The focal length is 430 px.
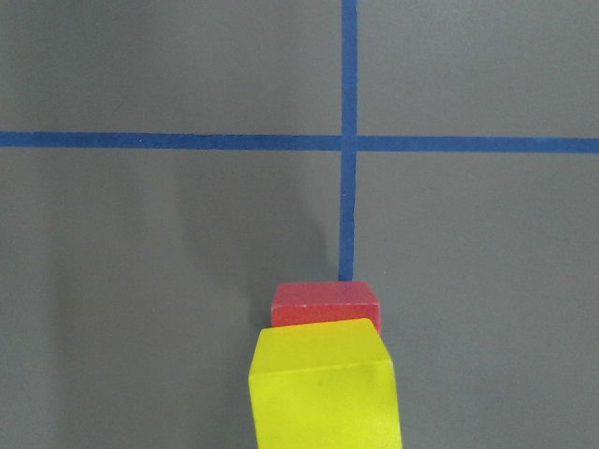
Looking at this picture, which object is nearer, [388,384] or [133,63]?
[388,384]

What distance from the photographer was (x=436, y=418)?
0.986ft

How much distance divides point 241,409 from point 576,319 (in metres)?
0.236

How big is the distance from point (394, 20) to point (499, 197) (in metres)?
0.134

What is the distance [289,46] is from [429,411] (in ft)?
0.861

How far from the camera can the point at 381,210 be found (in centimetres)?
28.8

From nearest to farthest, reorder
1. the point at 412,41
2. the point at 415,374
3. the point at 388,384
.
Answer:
the point at 388,384, the point at 412,41, the point at 415,374

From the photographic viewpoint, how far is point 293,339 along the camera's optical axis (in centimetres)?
19.2

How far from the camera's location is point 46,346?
29.8 centimetres

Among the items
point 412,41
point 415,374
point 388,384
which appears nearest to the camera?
point 388,384

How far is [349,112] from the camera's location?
28.2cm

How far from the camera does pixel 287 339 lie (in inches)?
7.58

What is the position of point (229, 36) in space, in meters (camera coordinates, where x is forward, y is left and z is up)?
(0.278, 0.045, 0.122)

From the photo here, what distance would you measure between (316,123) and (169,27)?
0.112m

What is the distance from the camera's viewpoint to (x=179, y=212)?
289mm

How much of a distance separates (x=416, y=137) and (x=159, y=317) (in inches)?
8.26

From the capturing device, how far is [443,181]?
0.939 ft

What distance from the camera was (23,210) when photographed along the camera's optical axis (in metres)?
0.289

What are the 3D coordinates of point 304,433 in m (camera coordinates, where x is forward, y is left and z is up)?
(0.169, -0.002, -0.081)

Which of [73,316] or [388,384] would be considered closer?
[388,384]

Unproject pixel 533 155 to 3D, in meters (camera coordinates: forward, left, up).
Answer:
(0.284, -0.153, 0.046)

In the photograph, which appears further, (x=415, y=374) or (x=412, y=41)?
(x=415, y=374)
